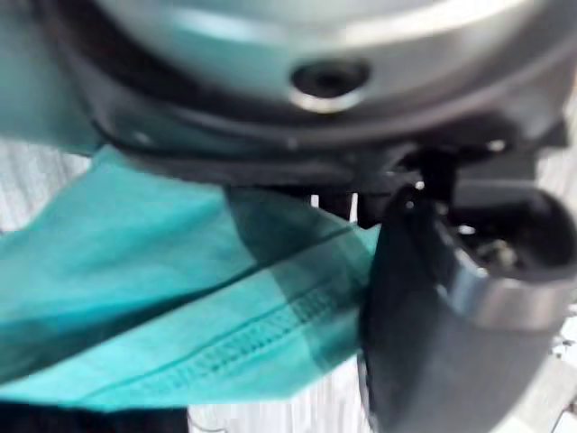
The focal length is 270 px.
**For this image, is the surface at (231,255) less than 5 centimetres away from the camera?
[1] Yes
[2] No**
2

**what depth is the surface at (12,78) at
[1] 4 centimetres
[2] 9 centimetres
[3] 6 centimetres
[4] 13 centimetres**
3

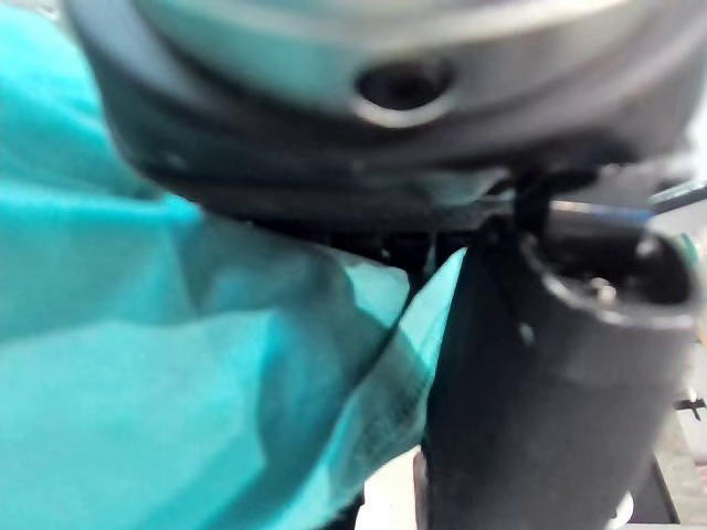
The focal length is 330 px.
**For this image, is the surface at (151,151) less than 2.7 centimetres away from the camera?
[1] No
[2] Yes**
1

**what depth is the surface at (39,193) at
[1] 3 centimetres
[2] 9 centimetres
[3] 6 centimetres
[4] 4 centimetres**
2

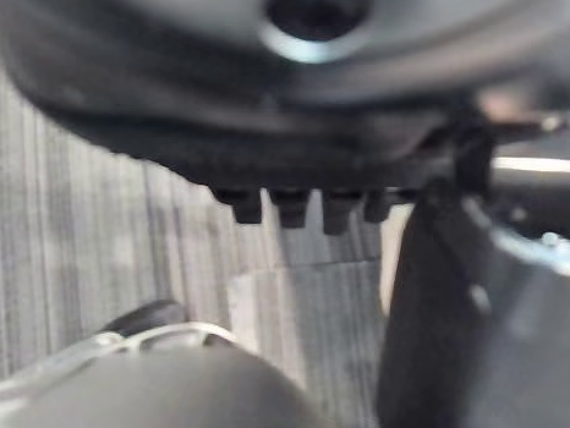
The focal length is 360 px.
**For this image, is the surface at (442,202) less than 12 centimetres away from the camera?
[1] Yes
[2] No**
1

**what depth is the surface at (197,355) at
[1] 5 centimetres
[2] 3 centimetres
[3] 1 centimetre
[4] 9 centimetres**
4

